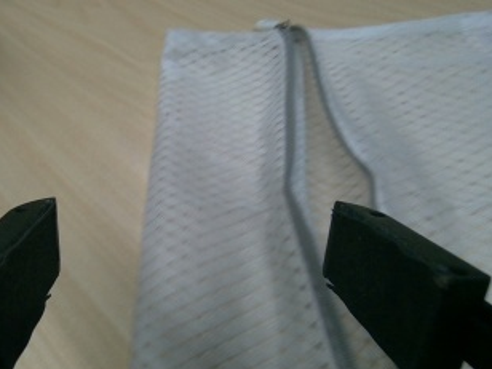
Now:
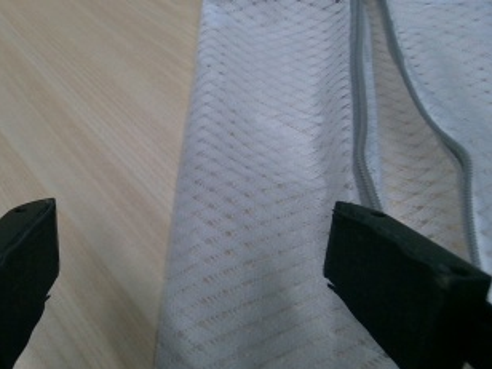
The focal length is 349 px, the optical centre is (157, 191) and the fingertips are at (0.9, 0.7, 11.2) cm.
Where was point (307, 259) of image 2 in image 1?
[254, 273]
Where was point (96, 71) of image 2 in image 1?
[74, 127]
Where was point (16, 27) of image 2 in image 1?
[6, 97]
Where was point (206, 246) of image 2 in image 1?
[167, 270]
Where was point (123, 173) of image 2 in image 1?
[99, 214]
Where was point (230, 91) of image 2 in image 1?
[186, 134]
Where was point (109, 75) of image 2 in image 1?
[85, 130]
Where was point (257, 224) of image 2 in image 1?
[210, 246]
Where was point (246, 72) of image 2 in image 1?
[200, 116]
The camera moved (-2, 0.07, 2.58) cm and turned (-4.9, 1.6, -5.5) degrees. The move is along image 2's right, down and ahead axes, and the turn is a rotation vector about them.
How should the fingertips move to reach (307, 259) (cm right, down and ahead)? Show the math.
Match in image 1: (254, 273)
Lens distortion: small
With the camera's turn undone = (254, 273) rotated by (4.9, -1.6, 5.5) degrees = (235, 250)
Disparity in x = 235 - 307 = -72 px
Pixels from centre = 235 - 157 = 78 px
Depth = (focal length * move right - pixels from centre * move ahead) / disparity = (349 * (-2) - 78 * 2.58) / (-72) = (-698 - 201.24) / (-72) = -899.24 / (-72) = 12.5 cm
Right of the camera = (x - centre x) * depth / focal length = (307 - 157) * 12.5 / 349 = 5.4 cm
Down from the camera = (y - centre y) * depth / focal length = (259 - 191) * 12.5 / 349 = 2.4 cm
From the fingertips = (right, down, depth) - fingertips = (5.4, 2.4, 12.5) - (0.9, 0.7, 11.2) = (4.5, 1.7, 1.3) cm
Would the fingertips close on that exact spot? no
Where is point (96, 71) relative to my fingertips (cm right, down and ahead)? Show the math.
Match in image 1: (74, 127)
Lens distortion: small
With the camera's turn undone = (74, 127) rotated by (4.9, -1.6, 5.5) degrees = (70, 87)
Disparity in x = 70 - 96 = -26 px
Pixels from centre = 70 - 157 = -87 px
Depth = (focal length * move right - pixels from centre * move ahead) / disparity = (349 * (-2) - (-87) * 2.58) / (-26) = (-698 - (-224.46)) / (-26) = -473.54 / (-26) = 18.2 cm
Right of the camera = (x - centre x) * depth / focal length = (96 - 157) * 18.2 / 349 = -3.2 cm
Down from the camera = (y - centre y) * depth / focal length = (71 - 191) * 18.2 / 349 = -6.3 cm
From the fingertips = (right, down, depth) - fingertips = (-3.2, -6.3, 18.2) - (0.9, 0.7, 11.2) = (-4.1, -7.0, 7.0) cm
Would the fingertips close on that exact spot? no
